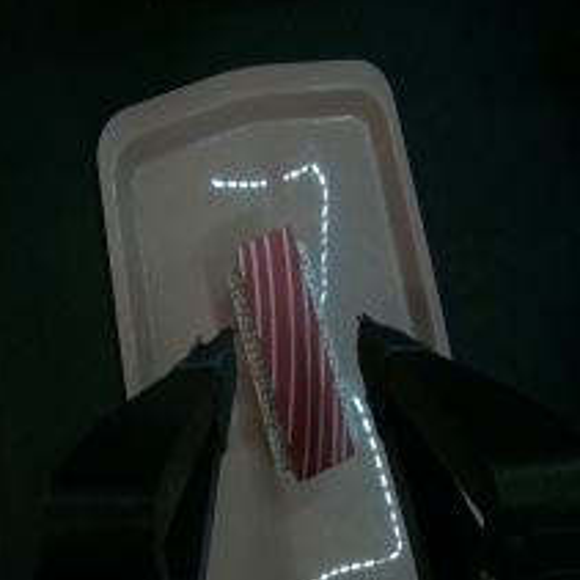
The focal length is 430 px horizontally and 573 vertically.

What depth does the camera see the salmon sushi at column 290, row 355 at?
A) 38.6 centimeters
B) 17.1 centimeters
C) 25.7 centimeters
B
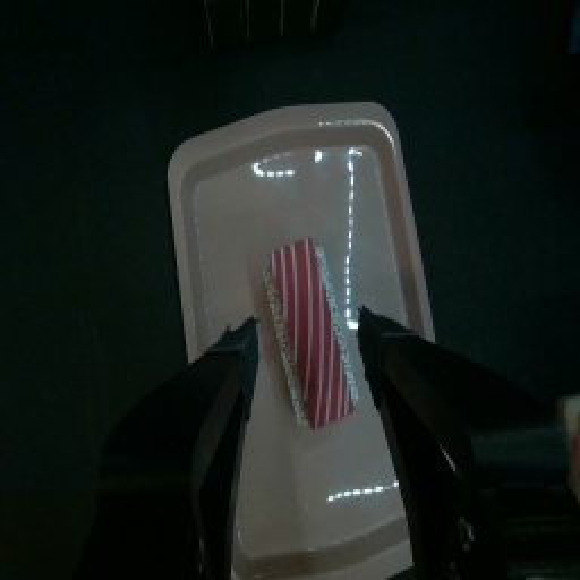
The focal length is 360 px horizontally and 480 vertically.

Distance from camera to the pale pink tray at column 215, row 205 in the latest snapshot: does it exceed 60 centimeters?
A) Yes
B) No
B
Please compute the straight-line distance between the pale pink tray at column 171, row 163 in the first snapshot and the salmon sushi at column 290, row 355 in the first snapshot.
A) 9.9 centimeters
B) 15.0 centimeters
A
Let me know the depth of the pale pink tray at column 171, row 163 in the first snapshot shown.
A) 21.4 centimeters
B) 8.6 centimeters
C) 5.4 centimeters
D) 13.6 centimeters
A
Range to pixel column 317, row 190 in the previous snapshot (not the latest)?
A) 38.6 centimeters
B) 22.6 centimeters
B
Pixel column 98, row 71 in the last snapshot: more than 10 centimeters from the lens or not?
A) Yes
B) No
A
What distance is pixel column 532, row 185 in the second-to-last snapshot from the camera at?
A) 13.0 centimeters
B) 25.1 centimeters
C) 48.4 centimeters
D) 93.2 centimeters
B
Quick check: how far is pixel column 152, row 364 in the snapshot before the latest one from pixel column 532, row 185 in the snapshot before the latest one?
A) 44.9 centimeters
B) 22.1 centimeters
B
